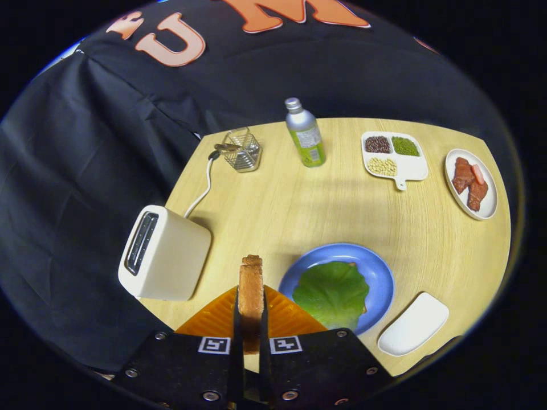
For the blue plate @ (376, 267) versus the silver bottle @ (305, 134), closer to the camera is the blue plate.
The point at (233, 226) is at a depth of 44 centimetres.
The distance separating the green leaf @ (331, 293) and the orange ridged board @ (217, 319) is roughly 24 centimetres.
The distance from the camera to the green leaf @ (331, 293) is 27 centimetres.
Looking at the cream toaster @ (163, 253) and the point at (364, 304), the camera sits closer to the point at (364, 304).
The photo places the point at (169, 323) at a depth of 35 centimetres.
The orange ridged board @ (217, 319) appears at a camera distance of 8 centimetres.
